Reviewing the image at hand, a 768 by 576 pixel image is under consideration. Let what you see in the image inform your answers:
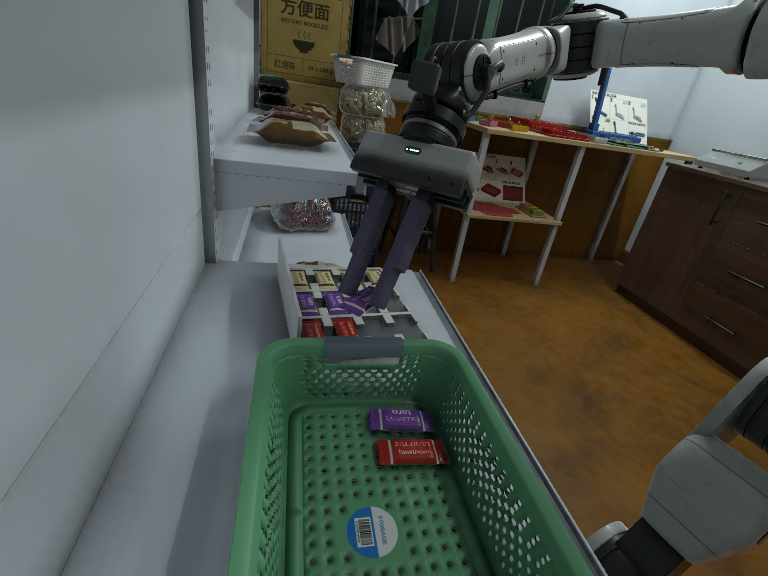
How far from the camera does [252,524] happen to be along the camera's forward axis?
244 millimetres

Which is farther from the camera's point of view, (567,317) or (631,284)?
(631,284)

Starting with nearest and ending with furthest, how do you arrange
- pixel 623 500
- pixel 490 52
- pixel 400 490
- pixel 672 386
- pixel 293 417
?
pixel 400 490, pixel 293 417, pixel 490 52, pixel 623 500, pixel 672 386

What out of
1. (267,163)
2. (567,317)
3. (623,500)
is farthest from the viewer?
(567,317)

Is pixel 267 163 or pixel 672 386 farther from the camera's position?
pixel 672 386

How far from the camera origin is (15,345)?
21.2cm

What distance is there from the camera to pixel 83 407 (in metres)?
0.286

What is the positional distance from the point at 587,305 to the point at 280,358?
2.364m

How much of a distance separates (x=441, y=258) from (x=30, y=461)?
101.06 inches

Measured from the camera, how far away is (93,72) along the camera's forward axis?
0.925 ft

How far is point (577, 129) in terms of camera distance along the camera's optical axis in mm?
2638

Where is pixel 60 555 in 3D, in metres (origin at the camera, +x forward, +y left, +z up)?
(0.264, 0.211, -0.174)

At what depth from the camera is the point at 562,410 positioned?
151.5 cm

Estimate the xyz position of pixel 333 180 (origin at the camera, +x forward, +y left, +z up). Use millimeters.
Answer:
(676, 84, 179)

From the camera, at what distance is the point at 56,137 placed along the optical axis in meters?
0.241

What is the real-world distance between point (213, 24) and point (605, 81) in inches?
89.67

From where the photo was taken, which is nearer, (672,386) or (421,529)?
(421,529)

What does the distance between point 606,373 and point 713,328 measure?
0.698 m

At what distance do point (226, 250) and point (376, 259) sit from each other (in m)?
1.451

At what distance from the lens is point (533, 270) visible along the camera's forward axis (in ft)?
9.042

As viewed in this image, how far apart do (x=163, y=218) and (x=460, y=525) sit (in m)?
0.426

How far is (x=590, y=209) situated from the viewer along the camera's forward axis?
2941mm

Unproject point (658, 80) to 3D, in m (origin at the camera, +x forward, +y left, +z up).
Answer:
(2.596, -1.759, 1.330)
